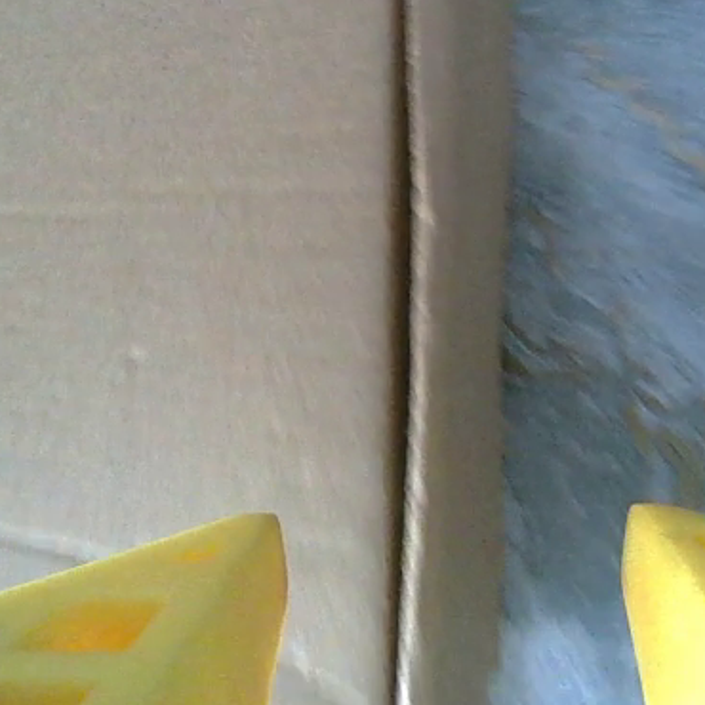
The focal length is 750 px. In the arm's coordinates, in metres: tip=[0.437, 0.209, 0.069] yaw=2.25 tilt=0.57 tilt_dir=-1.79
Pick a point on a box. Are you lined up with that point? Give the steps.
Box: pixel (122, 187)
Going straight down, the gripper lands at: (553, 446)
Offset right in the picture ≈ -0.061 m
Offset up in the picture ≈ 0.049 m
Picture right, in the arm's axes = (cos(yaw), sin(yaw)) = (cos(2.25), sin(2.25)) = (-0.628, 0.778)
Picture up, in the arm's axes = (-sin(yaw), cos(yaw)) = (-0.778, -0.628)
Move = offset right × picture right + offset up × picture up = -0.061 × (-0.628, 0.778) + 0.049 × (-0.778, -0.628) = (0.000, -0.078) m
Goal = tip + move = (0.437, 0.209) + (0.000, -0.078) = (0.437, 0.131) m
Length of the move = √(0.000² + (-0.078)²) = 0.078 m
Lined up (within 0.02 m)? 0.078 ≥ 0.02, so no
